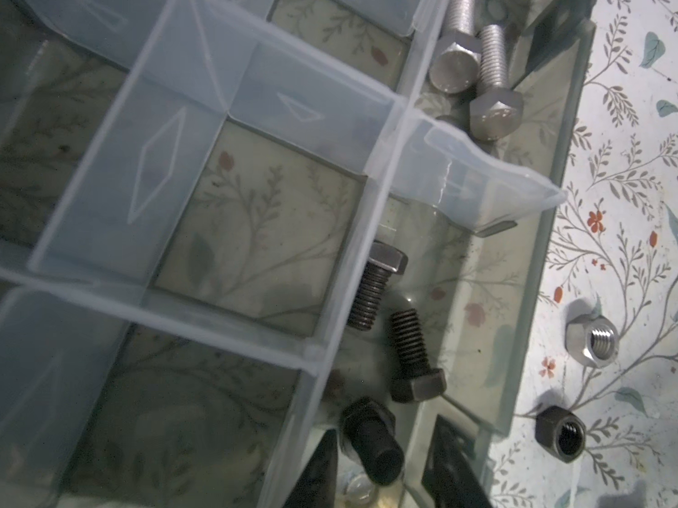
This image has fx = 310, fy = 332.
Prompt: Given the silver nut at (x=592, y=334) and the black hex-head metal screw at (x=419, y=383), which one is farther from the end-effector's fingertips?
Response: The silver nut.

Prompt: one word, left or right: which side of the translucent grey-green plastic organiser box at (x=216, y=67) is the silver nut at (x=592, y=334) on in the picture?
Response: Right.

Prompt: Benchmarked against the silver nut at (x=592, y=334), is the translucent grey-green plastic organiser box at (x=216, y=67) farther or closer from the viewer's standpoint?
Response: Closer.

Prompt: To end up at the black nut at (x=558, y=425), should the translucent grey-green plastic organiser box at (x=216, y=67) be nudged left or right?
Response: Right.

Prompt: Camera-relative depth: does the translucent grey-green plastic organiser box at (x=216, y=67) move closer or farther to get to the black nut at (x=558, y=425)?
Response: Farther.

